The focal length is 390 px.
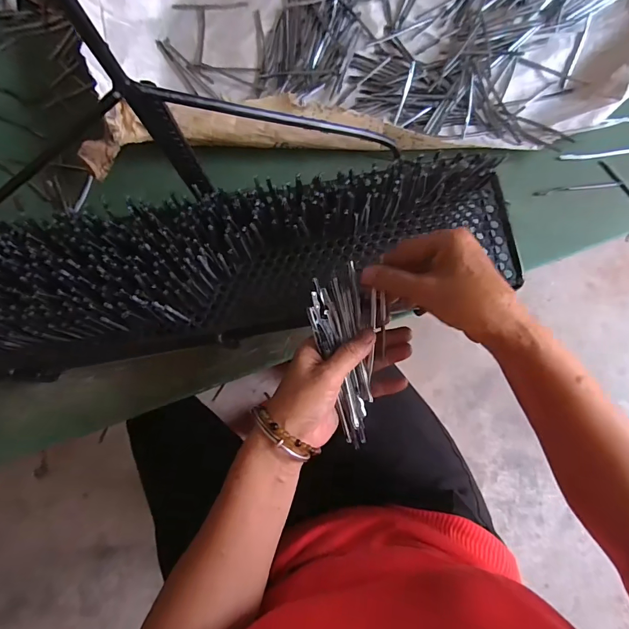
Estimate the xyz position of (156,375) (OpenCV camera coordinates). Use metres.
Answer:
(-0.192, 0.075, 0.472)

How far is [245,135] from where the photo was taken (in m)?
0.47

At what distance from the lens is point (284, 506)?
1.059ft

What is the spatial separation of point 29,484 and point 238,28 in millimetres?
1178

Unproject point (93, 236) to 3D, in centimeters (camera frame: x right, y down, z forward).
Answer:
(-20.4, -7.2, 35.7)

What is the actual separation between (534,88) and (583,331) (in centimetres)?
80.6

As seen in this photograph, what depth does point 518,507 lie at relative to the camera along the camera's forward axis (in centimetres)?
98.5

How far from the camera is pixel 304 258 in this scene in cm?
39.4

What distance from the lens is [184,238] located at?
35.0 centimetres

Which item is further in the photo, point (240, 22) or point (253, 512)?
point (240, 22)

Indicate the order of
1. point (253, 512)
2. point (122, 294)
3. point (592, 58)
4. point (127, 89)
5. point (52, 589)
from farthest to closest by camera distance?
point (52, 589)
point (592, 58)
point (122, 294)
point (253, 512)
point (127, 89)

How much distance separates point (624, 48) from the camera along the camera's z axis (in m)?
0.48

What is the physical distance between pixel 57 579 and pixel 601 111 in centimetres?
148.2

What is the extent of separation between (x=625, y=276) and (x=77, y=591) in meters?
1.70

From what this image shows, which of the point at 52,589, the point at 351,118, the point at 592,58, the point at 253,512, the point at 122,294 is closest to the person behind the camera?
the point at 253,512

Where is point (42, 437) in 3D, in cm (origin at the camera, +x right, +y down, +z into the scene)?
(-32.3, 14.6, 46.1)

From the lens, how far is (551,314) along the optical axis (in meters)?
1.14

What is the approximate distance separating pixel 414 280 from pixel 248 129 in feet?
0.97

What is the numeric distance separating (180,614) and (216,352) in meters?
0.25

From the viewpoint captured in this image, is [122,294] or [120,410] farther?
[120,410]

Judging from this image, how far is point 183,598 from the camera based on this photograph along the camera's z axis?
286 millimetres

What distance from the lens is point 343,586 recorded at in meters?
0.29

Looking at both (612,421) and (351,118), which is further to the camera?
(351,118)
